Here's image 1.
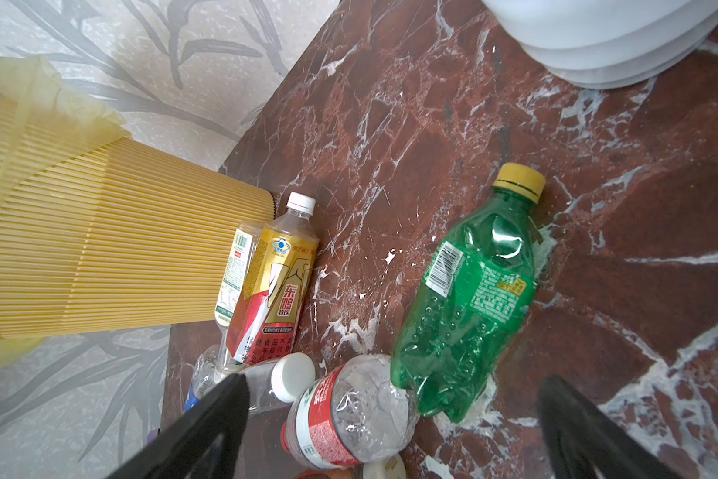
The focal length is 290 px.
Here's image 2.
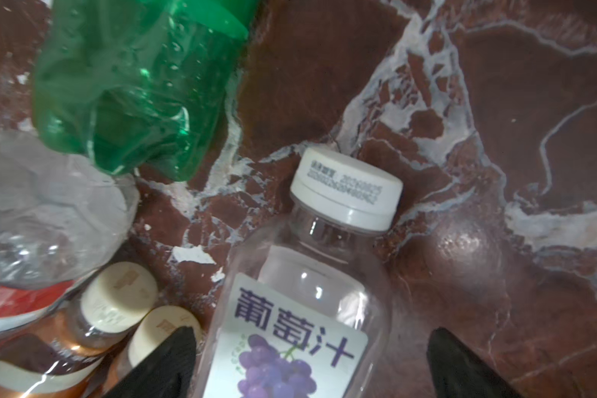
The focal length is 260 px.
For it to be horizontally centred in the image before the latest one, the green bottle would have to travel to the left.
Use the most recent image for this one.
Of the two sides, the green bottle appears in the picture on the left.
